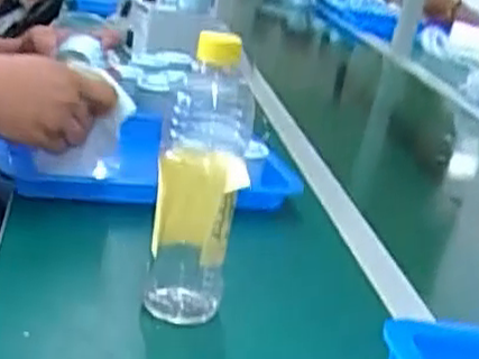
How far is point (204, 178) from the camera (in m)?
0.589
